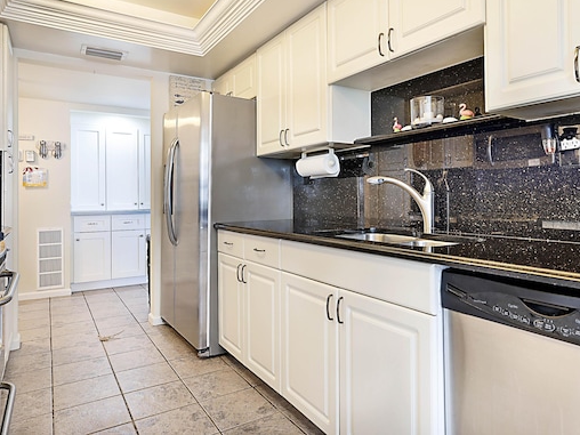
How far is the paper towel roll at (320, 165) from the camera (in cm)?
257.0
